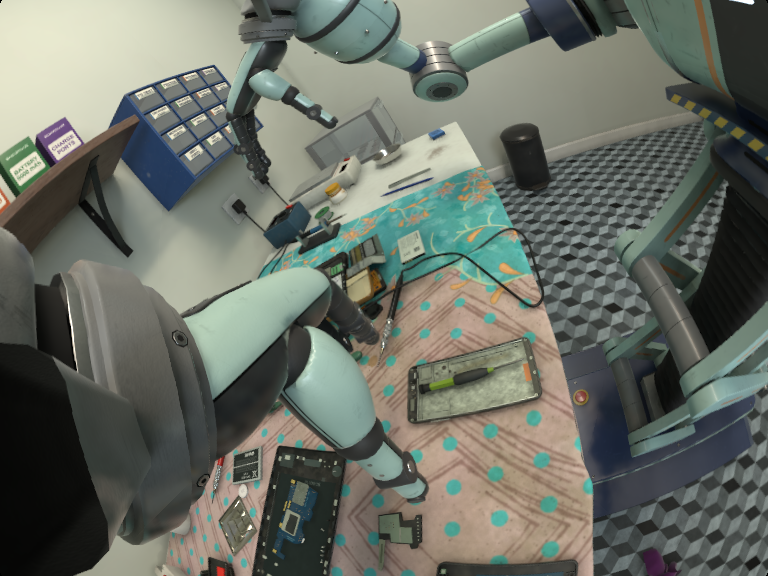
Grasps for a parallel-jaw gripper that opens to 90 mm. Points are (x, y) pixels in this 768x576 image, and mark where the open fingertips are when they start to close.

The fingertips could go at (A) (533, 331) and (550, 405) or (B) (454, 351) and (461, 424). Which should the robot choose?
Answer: B

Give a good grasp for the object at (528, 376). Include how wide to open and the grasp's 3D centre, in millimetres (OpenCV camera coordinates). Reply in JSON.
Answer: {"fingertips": [[462, 425], [464, 349]], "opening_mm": 89, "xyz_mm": [85, 104, 287]}

